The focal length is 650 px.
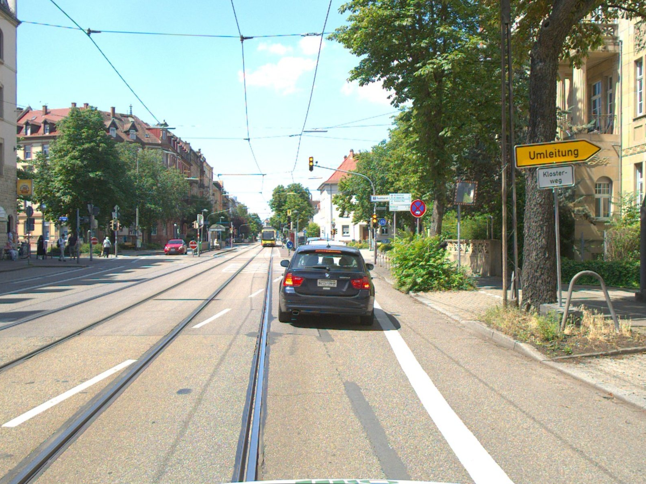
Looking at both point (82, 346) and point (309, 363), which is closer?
point (309, 363)

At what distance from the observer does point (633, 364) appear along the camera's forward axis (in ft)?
28.4

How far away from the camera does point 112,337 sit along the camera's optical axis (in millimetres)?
10224

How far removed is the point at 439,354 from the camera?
9.38 metres

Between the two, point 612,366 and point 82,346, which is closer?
point 612,366

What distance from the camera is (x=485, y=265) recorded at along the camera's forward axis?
1065 inches

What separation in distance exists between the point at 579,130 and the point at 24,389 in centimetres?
2435

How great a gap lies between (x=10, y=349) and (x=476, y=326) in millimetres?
7774

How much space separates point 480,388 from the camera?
7169 millimetres

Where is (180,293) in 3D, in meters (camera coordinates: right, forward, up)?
(-4.15, 18.90, -1.41)

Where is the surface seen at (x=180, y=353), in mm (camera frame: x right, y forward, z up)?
(-1892, 8610, -1414)

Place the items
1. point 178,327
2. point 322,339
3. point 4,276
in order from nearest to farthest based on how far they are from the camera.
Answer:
point 322,339 → point 178,327 → point 4,276

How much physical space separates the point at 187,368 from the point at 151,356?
0.78 m

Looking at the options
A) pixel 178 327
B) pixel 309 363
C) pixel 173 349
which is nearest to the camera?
pixel 309 363

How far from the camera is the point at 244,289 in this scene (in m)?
19.9

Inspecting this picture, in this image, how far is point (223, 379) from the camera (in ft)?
24.3

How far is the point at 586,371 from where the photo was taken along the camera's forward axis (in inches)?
329

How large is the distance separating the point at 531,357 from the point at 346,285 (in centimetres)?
326

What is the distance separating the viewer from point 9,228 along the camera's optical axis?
141ft

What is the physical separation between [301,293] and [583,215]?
18.9 meters

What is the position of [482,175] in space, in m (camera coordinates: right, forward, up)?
(6.13, 25.22, 2.45)

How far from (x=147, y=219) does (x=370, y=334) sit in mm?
72054

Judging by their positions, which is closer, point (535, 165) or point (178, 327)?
point (535, 165)
